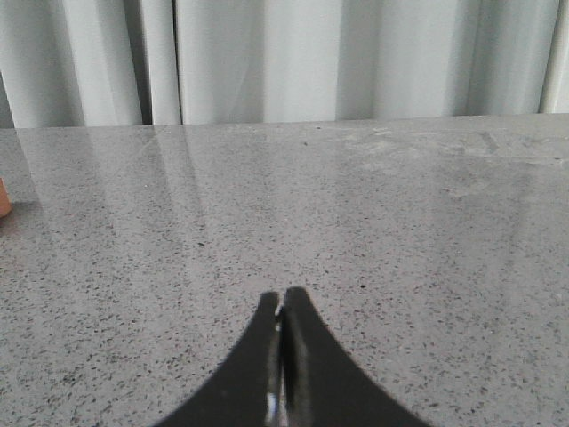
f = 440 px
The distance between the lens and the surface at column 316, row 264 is 30.0 cm.
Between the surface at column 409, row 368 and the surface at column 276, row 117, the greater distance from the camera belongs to the surface at column 276, row 117.
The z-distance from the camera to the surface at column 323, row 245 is 32.3 cm.
